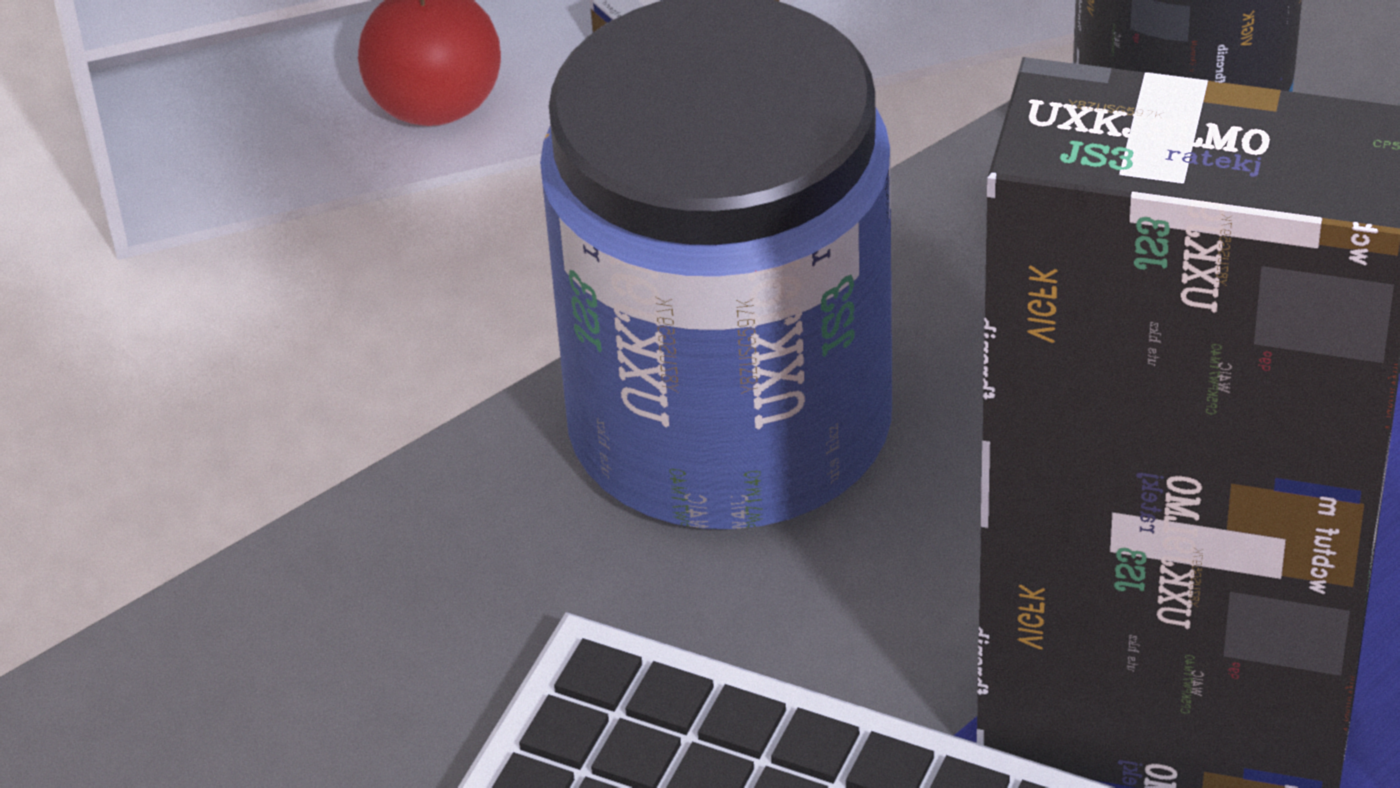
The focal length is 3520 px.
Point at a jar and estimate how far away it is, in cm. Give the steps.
Location: (721, 260)
Opposite edges: (551, 265), (890, 263)
Span in pixels = sqrt((890 - 551)^2 + (265 - 263)^2) = 339 px
Real span: about 8.3 cm
Distance from the camera = focal length * real span / span in pixels = 3520 * 8.3 / 339 = 86.2 cm
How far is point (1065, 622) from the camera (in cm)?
80.2
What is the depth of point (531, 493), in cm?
91.5
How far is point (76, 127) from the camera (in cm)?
210.0
